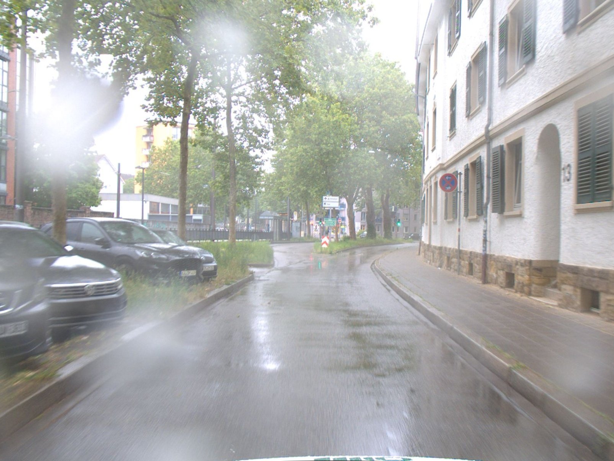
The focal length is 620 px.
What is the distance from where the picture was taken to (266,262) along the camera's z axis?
26.5 metres

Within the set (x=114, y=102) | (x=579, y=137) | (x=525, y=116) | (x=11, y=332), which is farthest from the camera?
(x=114, y=102)

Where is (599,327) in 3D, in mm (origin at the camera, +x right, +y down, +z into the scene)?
(3957, 1249, 8262)

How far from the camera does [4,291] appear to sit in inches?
214

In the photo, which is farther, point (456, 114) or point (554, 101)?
point (456, 114)

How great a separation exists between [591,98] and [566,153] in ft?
4.32

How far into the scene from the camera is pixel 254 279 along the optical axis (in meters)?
18.3

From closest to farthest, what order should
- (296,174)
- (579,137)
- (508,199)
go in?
(579,137)
(508,199)
(296,174)

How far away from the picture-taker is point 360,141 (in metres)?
63.7

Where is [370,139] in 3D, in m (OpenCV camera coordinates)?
(5.92, -8.04, 57.37)

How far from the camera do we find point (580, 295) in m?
10.1

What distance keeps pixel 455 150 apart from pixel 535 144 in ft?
30.0

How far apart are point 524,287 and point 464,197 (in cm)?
690

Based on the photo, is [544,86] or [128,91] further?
[128,91]

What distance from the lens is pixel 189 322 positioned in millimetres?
9340

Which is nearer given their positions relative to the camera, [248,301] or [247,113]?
[248,301]

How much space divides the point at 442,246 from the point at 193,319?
15.7 metres

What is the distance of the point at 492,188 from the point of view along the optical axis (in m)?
15.8

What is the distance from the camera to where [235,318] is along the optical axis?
9.76 m

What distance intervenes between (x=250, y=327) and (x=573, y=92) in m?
6.75

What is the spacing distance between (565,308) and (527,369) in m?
4.61

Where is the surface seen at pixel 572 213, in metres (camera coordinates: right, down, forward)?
(4.64, -0.29, 10.66)

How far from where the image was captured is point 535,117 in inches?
493
